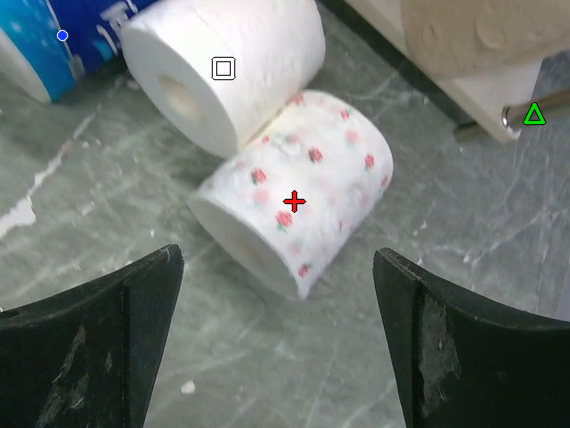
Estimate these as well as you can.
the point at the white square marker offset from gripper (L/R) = Left by 4cm
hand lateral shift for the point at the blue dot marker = Left by 12cm
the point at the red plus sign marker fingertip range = 6cm
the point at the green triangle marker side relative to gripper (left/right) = Right
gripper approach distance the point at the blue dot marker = 11cm
